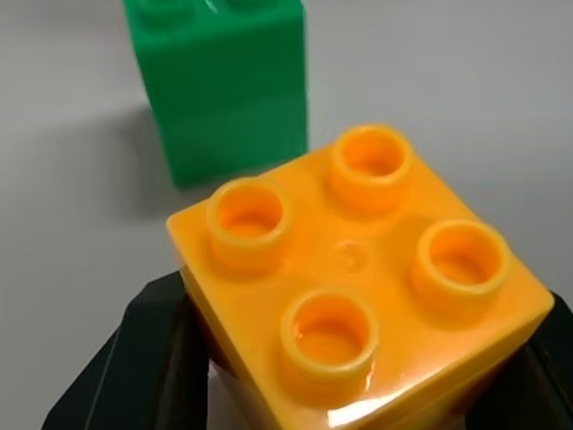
- camera range to the green cube at pixel (218, 47) (mm): 103
- depth to the surface at (509, 319) (mm): 68
- camera range to the yellow-orange cube at pixel (358, 309) (mm): 65
- the surface at (294, 227) depth estimate (mm): 77
